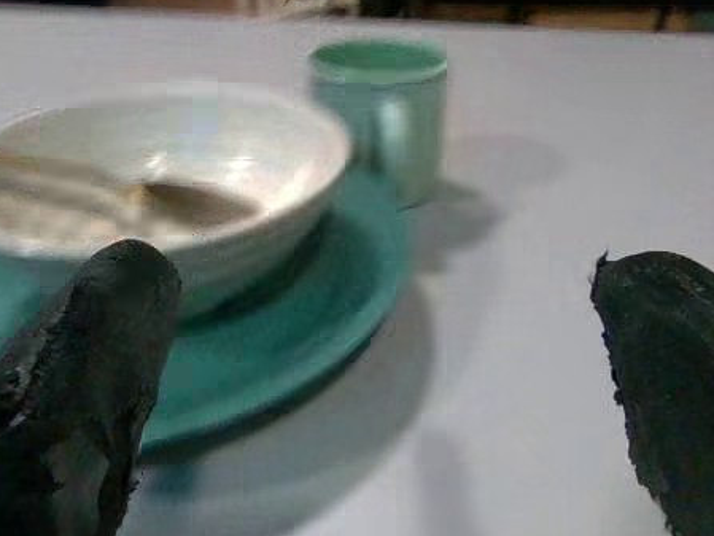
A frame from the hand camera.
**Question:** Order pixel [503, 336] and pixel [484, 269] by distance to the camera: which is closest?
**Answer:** pixel [503, 336]

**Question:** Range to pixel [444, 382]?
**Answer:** 9.9 inches

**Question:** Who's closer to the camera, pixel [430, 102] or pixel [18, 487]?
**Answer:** pixel [18, 487]

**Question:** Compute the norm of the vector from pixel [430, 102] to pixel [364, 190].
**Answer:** 2.4 inches

